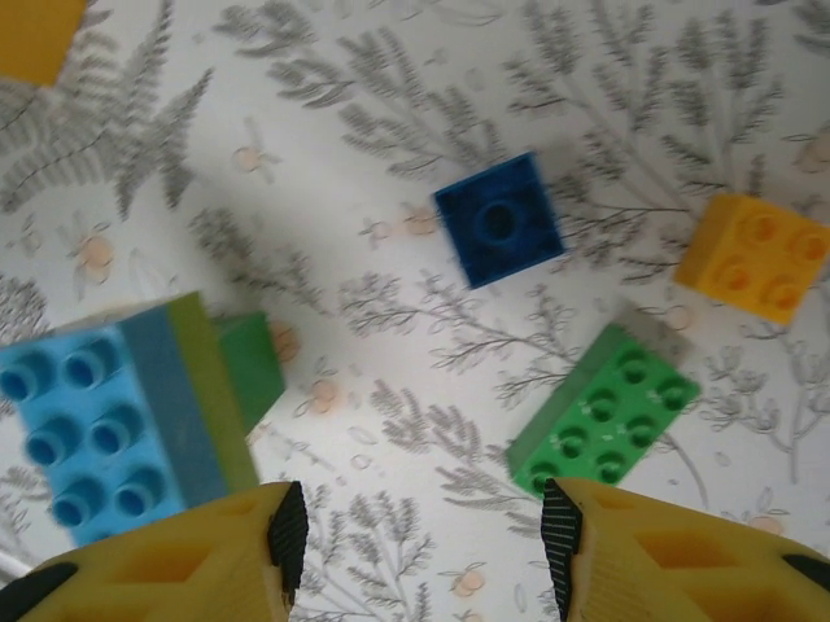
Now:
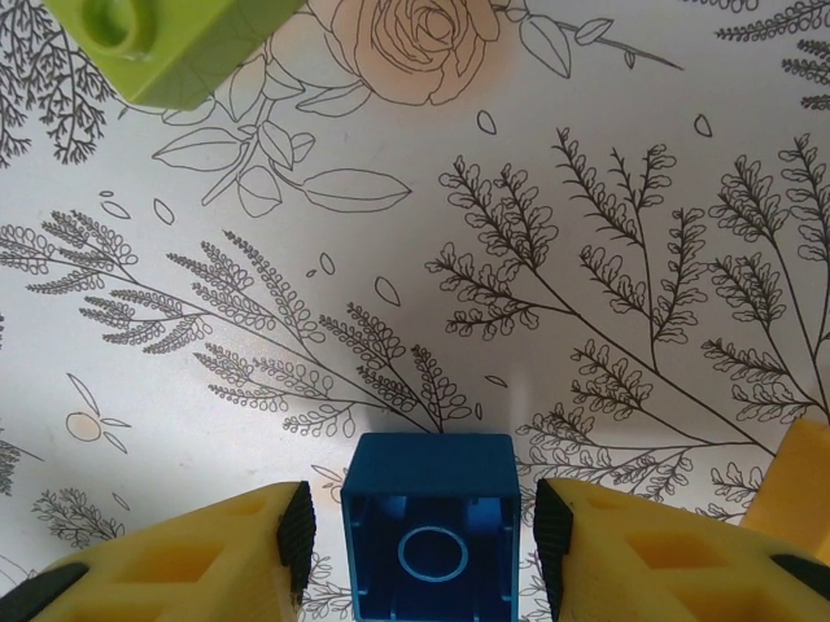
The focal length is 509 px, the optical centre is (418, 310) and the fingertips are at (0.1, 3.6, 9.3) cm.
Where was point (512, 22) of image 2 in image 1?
out of view
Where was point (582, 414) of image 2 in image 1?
[585, 178]
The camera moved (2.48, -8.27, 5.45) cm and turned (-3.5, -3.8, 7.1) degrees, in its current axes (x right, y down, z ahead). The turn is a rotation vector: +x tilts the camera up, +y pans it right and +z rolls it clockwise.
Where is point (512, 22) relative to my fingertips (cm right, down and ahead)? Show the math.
Same point in image 1: out of view, so can't triangulate
Depth by eye: about 8.6 cm
Right of the camera = (x - centre x) * depth / focal length = (512 - 418) * 8.6 / 509 = 1.6 cm
Down from the camera = (y - centre y) * depth / focal length = (22 - 310) * 8.6 / 509 = -4.9 cm
From the fingertips = (right, down, depth) - fingertips = (1.6, -4.9, 8.6) - (0.1, 3.6, 9.3) = (1.5, -8.5, -0.7) cm
Between the fingers? no
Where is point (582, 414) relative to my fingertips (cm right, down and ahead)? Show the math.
Same point in image 1: (585, 178)
Lens distortion: small
Corrected for the turn = (585, 178) rotated by (3.5, 3.8, -7.1) degrees = (606, 118)
Disparity in y = 118 - 414 = -296 px
Pixels from centre = 118 - 310 = -192 px
Depth = (focal length * move down - pixels from centre * move ahead) / disparity = (509 * (-8.27) - (-192) * 5.45) / (-296) = (-4209.43 - (-1046.4)) / (-296) = -3163.03 / (-296) = 10.7 cm
Right of the camera = (x - centre x) * depth / focal length = (582 - 418) * 10.7 / 509 = 3.4 cm
Down from the camera = (y - centre y) * depth / focal length = (414 - 310) * 10.7 / 509 = 2.2 cm
From the fingertips = (right, down, depth) - fingertips = (3.4, 2.2, 10.7) - (0.1, 3.6, 9.3) = (3.3, -1.4, 1.4) cm
Between the fingers? no
